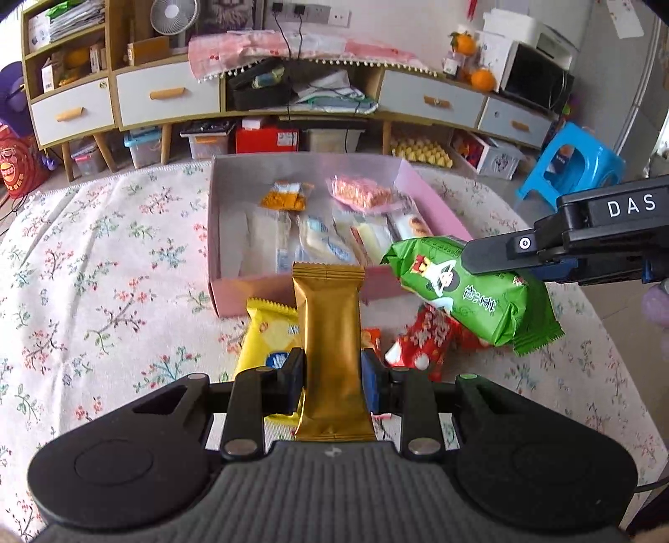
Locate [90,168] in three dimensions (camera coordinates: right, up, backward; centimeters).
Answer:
(-93.6, 45.0, -87.7)

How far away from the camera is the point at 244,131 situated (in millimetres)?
948

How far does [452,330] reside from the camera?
0.230 meters

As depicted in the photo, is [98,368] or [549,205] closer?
[98,368]

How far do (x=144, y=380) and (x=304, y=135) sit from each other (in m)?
1.080

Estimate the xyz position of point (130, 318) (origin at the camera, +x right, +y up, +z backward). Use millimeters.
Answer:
(-170, -29, -222)

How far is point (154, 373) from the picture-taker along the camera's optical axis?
19.7cm

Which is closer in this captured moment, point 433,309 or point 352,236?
point 433,309

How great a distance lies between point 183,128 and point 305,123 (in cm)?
43.5

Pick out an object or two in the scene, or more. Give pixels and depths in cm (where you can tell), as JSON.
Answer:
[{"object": "pink box", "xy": [288, 290]}, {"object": "gold snack packet", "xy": [330, 351], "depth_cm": 14.5}, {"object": "yellow packet", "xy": [272, 330], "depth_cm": 21.3}, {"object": "red packet", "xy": [427, 338], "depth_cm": 22.2}, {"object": "floral cloth", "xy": [105, 293], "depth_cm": 23.1}, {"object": "blue stool", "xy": [573, 167], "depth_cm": 111.1}]

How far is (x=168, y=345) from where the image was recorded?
214mm

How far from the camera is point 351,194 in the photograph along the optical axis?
0.337 m

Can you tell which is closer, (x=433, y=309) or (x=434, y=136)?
(x=433, y=309)

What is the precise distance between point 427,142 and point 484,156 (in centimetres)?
27.5

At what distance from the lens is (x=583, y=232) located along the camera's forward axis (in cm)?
8.3

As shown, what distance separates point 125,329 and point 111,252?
0.103 m

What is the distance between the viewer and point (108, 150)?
33.63 inches

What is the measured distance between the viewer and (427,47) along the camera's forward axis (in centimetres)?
101.9
